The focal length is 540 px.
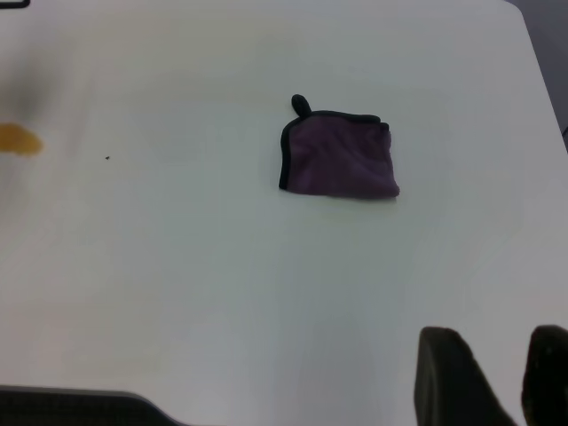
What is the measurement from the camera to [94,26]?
0.695 meters

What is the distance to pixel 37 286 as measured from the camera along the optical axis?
50.3 centimetres

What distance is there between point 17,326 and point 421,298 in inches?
14.57

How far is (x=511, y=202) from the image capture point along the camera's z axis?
0.589 meters

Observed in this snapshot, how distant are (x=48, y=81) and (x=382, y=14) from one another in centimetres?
44.2

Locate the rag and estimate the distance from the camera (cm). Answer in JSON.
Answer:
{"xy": [342, 164], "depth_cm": 57.7}

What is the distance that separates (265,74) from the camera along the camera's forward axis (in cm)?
66.9

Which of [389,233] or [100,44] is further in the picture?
[100,44]

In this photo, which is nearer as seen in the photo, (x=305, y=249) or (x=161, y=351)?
(x=161, y=351)

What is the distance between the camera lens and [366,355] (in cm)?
48.7

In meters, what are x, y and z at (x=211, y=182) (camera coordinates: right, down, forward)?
(-0.072, -0.038, 0.577)

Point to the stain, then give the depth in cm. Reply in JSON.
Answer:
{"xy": [18, 139], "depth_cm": 59.1}

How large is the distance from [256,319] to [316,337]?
0.057 meters

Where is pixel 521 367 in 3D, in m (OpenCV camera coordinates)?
(0.218, 0.136, 0.491)

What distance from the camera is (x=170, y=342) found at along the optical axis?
0.482 meters

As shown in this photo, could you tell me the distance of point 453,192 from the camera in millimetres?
591

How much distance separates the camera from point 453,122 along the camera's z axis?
25.50 inches

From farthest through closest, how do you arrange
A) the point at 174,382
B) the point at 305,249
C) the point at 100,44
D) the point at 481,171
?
the point at 100,44, the point at 481,171, the point at 305,249, the point at 174,382

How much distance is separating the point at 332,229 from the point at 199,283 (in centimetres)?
14.6
